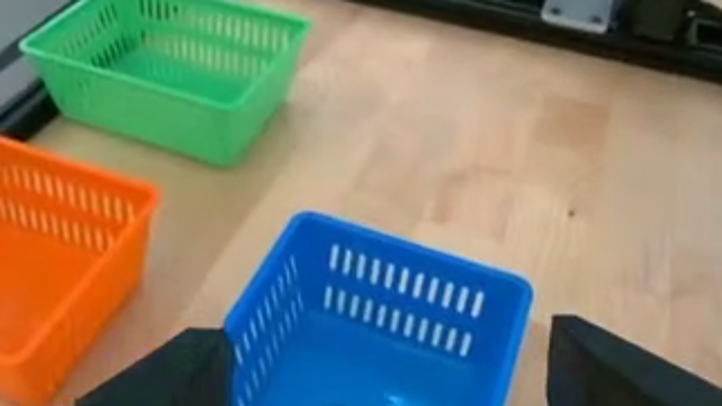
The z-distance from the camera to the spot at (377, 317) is 354 mm.
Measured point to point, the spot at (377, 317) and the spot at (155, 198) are 121 mm apart.
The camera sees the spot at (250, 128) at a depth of 447 mm.
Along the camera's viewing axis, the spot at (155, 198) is 338 mm out.
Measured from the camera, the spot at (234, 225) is 410 mm away.
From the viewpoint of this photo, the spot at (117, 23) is 502 mm away.
